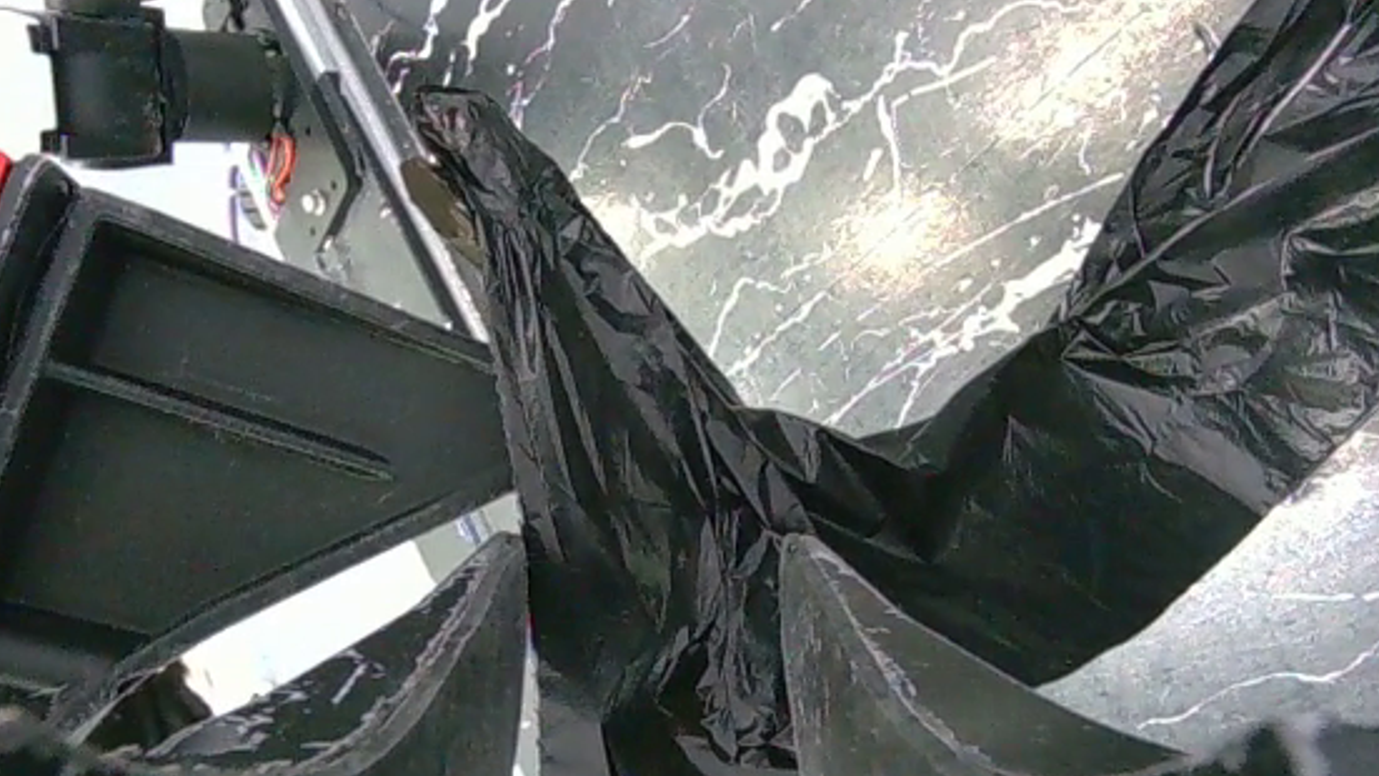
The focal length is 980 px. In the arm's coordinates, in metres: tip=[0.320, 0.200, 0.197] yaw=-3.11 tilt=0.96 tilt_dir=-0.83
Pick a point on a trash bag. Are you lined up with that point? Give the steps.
Trash bag: at (1270, 279)
Where the gripper would land if lowered straight down: (829, 502)
Error right in the picture ~ 0.041 m
Error up in the picture ~ 0.038 m
Picture right, in the arm's axes = (cos(yaw), sin(yaw)) = (cos(-3.11), sin(-3.11)) = (-1.000, -0.032)
Picture up, in the arm's axes = (-sin(yaw), cos(yaw)) = (0.032, -1.000)
Move = error right * picture right + error up * picture up = 0.041 * (-1.000, -0.032) + 0.038 * (0.032, -1.000) = (-0.040, -0.039) m
New position = tip + move = (0.320, 0.200) + (-0.040, -0.039) = (0.280, 0.161) m
Length of the move = sqrt((-0.040)**2 + (-0.039)**2) = 0.056 m
Lined up (within 0.02 m)? 0.056 >= 0.02, so no
